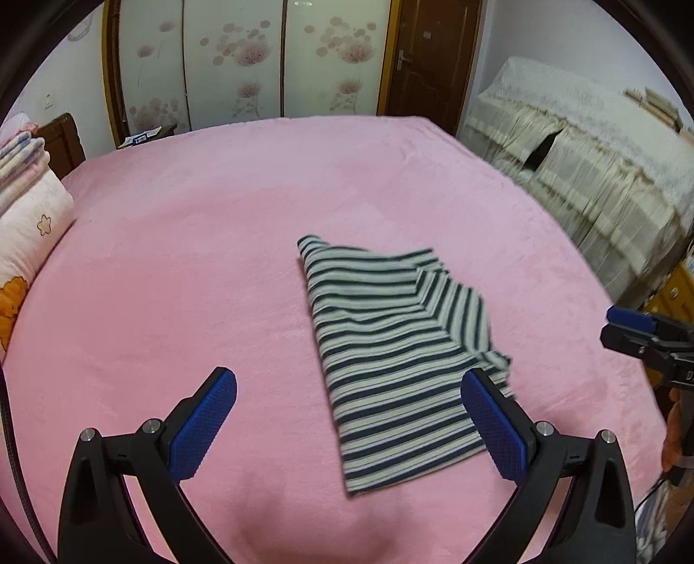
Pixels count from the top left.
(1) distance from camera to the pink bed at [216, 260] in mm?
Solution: Approximately 415 millimetres
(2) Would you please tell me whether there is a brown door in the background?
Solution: Yes, there is a brown door in the background.
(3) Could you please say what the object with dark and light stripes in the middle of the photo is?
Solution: It is a piece of clothing that looks like a striped shirt.
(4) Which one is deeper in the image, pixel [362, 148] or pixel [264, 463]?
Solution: Pixel [362, 148]
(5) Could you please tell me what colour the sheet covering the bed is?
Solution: The sheet covering the bed is pink.
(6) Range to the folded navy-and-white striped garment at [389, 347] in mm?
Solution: Approximately 299 millimetres
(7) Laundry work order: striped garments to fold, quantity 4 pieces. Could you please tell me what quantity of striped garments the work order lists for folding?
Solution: 4 pieces
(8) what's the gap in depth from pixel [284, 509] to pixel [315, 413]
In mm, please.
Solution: Approximately 73 millimetres
